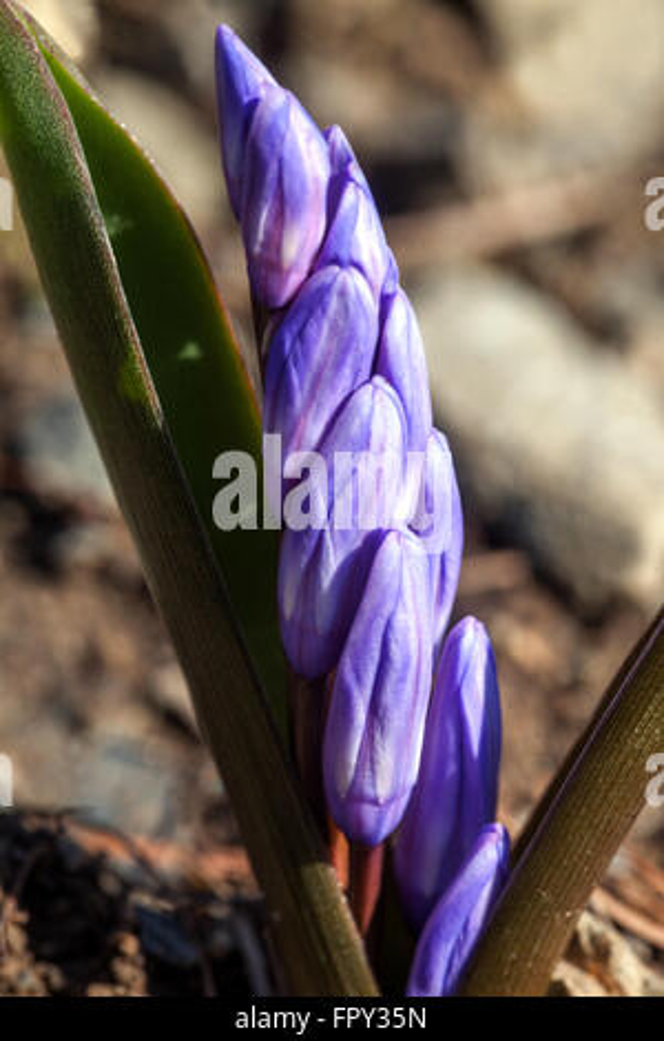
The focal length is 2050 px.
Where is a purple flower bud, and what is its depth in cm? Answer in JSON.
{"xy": [381, 696], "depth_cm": 9.9}
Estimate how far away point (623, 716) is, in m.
0.098
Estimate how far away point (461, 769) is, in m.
0.105
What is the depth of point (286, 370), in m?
0.097
